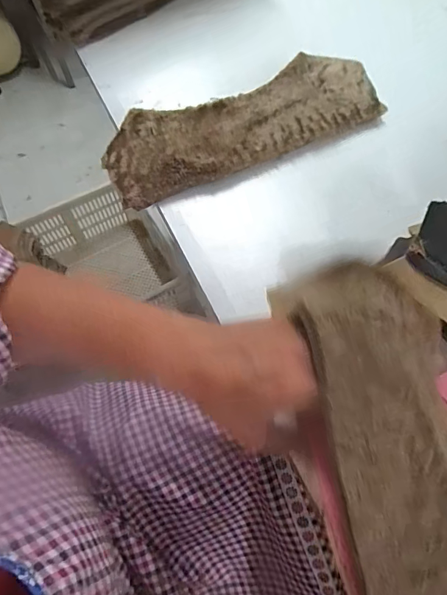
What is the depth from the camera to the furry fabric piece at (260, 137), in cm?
49.6
